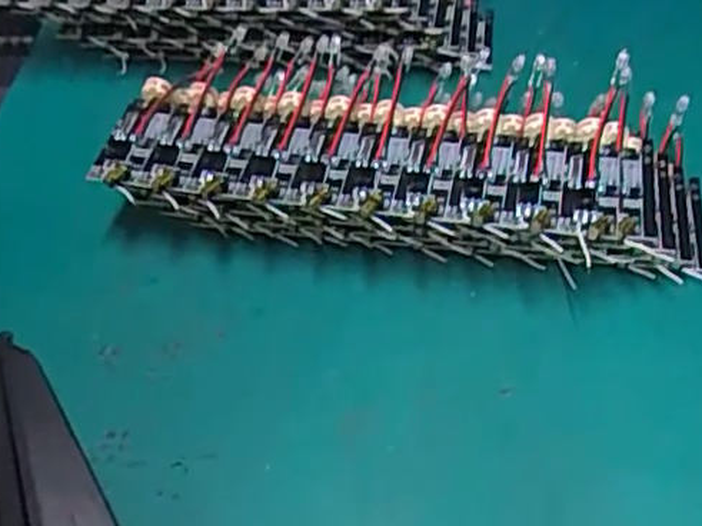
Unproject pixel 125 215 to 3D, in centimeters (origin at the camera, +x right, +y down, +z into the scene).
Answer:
(-7.7, -1.6, 27.9)

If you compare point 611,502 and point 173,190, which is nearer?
point 611,502

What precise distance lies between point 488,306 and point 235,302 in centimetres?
7.6

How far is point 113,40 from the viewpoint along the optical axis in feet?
1.105

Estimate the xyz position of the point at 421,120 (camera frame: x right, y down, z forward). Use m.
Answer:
(0.022, -0.045, 0.256)

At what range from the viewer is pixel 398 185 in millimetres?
237

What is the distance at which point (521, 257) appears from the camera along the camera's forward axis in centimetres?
24.9

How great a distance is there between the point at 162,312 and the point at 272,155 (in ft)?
0.191

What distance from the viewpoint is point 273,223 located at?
10.02 inches

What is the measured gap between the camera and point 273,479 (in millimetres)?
206

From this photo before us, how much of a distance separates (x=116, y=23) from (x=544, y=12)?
0.191 metres

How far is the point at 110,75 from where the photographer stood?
35.2cm

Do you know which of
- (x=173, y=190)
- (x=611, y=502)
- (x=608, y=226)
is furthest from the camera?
(x=173, y=190)

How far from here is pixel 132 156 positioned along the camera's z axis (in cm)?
25.3

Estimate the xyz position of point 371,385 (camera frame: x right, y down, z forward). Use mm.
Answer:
(6, 34, 226)

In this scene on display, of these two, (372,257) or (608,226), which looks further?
(372,257)

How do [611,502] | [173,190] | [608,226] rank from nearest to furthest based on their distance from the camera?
1. [611,502]
2. [608,226]
3. [173,190]

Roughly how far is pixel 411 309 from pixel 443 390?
2.9 cm

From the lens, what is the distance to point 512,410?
218 mm

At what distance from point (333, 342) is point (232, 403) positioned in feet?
0.111

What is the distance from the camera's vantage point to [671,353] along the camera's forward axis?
0.225 meters

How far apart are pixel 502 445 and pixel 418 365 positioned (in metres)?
0.034

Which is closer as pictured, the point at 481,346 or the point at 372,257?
the point at 481,346
